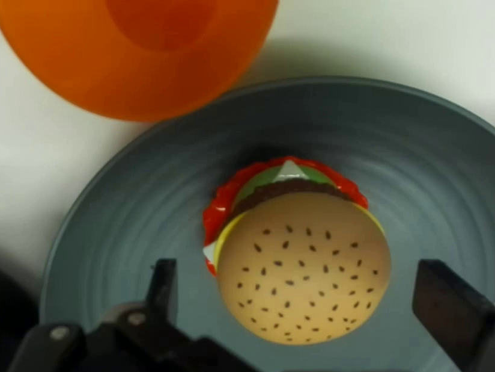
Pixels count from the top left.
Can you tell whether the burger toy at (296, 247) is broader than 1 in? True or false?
true
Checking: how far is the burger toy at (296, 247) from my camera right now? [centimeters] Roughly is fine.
16 cm
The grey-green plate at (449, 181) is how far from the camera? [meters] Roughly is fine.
0.21 m
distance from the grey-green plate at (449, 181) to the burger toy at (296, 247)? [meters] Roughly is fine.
0.10 m
